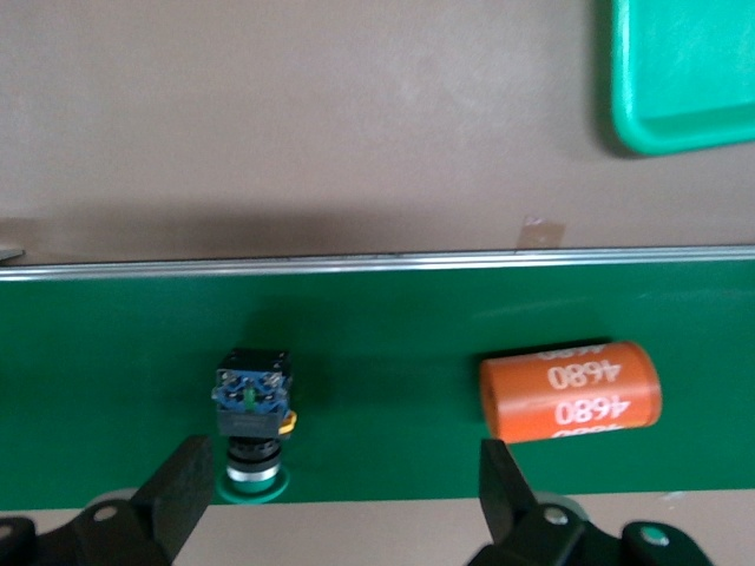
Going to the orange numbered cylinder seen at (x=570, y=393) and then back again, does the gripper move leftward first, in the camera's view?
=> no
From the camera's view, which of the two is not the rightmost: the orange numbered cylinder seen at (x=570, y=393) or the green-capped button seen at (x=251, y=405)?
=> the green-capped button
To centre the green-capped button seen at (x=251, y=405) in a zoomed-in view, which direction should the view window pan, left or right?
=> left
